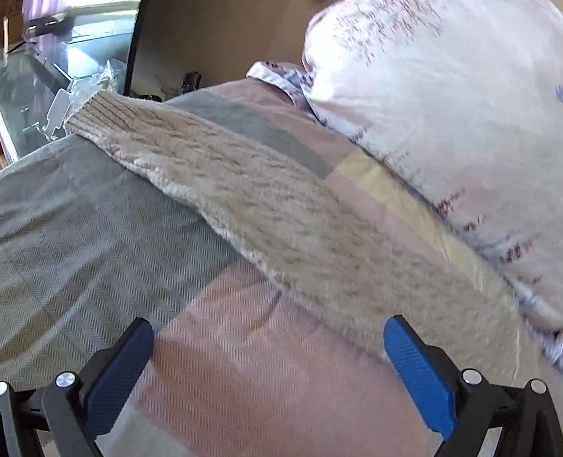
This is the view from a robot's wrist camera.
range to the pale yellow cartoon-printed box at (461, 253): pale yellow cartoon-printed box not visible
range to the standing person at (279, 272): not in this picture
the striped bedspread at (45, 255) observed depth: 9.5 centimetres
the spot at (78, 375) to the spot at (246, 134) straight line: 19.3 centimetres
lens-to-spot at (138, 214) distance: 13.2 centimetres
the large floral pillow at (475, 106) depth (from camera): 18.9 centimetres
